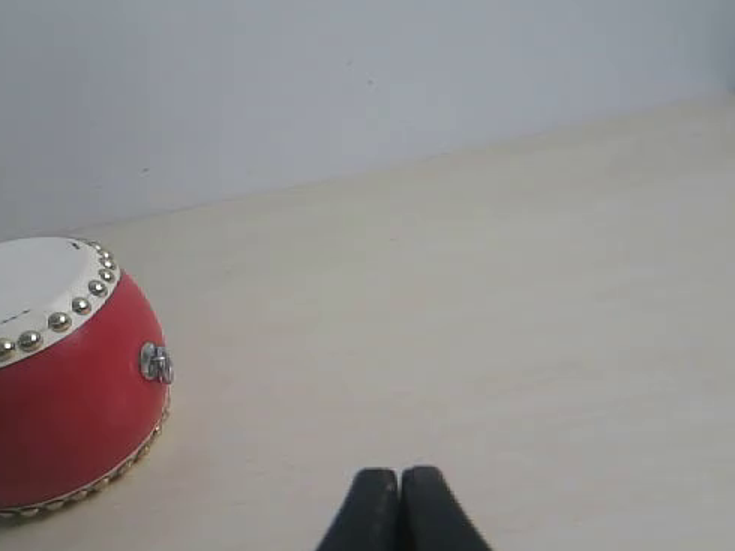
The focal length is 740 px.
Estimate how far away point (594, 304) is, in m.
0.454
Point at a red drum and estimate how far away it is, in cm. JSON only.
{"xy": [41, 376], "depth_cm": 33.3}
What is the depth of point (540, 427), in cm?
37.7
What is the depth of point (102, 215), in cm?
64.7
